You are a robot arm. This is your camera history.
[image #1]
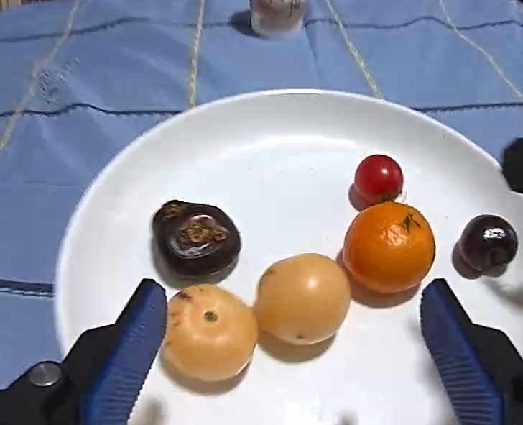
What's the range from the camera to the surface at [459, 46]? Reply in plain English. It's roughly 42.8 cm from the lens.
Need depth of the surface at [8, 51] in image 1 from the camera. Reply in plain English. Somewhere near 40.3 cm.
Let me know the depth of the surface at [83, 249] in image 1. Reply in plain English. 20.4 cm or so.
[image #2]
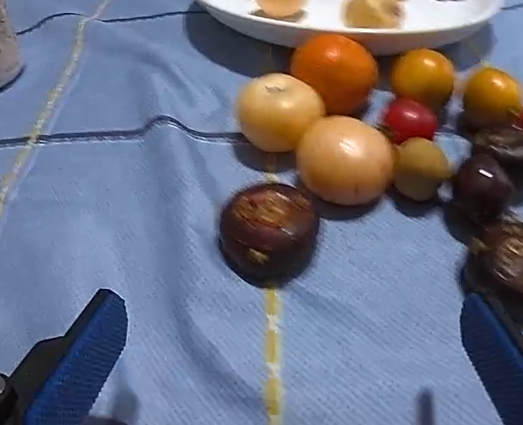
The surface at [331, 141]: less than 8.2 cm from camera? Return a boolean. False
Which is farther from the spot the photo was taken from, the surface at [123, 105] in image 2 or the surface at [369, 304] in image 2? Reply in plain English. Looks like the surface at [123, 105] in image 2.
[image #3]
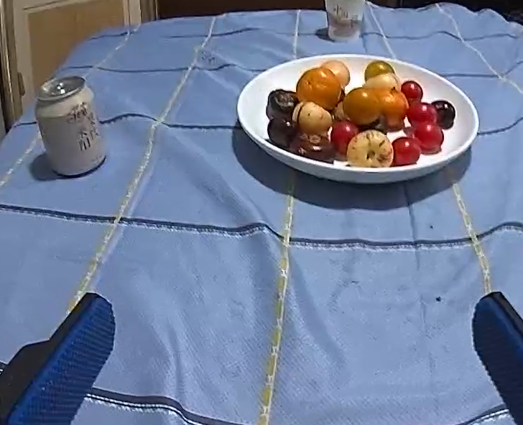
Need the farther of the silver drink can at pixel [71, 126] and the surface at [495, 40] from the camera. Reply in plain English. That would be the surface at [495, 40].
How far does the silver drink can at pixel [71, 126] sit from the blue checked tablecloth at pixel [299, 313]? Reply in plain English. 28.0 cm
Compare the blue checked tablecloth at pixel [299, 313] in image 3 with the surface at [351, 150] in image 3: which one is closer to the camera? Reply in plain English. The blue checked tablecloth at pixel [299, 313] in image 3.
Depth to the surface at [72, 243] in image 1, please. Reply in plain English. Looks like 20.1 cm.
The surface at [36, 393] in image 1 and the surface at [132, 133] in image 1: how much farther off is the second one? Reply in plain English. I'd say 23.9 cm.
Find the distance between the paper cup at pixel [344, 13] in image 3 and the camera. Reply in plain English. It's about 65.1 cm away.
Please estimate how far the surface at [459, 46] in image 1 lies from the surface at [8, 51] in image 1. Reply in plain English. Approximately 49.8 cm.
